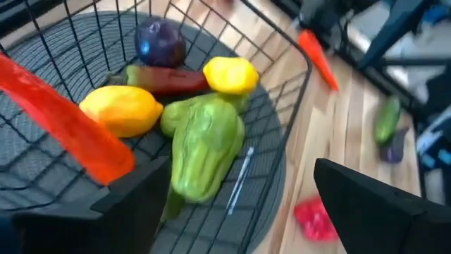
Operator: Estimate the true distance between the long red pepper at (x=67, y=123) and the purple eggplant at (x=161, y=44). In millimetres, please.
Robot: 144 mm
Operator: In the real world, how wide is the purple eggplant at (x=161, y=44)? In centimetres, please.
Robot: 6.1 cm
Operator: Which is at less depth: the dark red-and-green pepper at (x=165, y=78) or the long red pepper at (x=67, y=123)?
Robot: The long red pepper
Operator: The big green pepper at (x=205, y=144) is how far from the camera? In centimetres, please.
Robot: 20.9 cm
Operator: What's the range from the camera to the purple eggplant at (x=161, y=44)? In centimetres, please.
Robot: 27.5 cm
